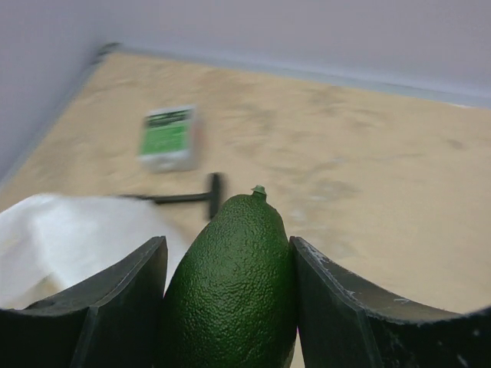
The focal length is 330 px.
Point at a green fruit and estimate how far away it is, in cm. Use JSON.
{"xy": [228, 320], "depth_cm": 10.6}
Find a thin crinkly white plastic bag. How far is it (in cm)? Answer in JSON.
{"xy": [58, 237], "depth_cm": 32.3}
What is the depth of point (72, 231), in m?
0.327
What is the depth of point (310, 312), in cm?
10.7
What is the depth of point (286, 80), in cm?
58.4
